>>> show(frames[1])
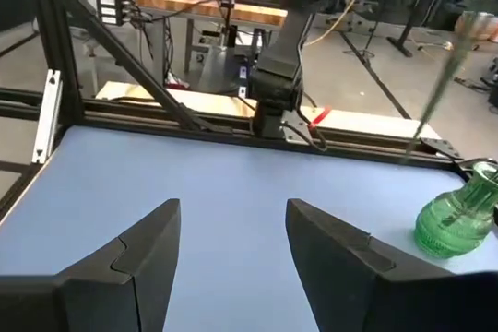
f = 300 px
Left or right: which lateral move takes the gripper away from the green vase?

left

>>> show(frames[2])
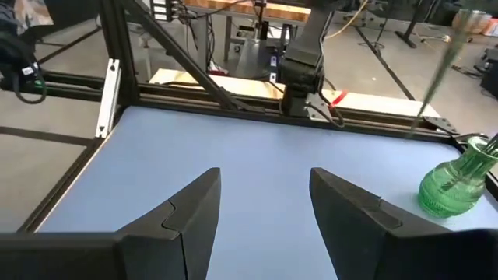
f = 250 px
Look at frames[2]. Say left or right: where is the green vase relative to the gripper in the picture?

right

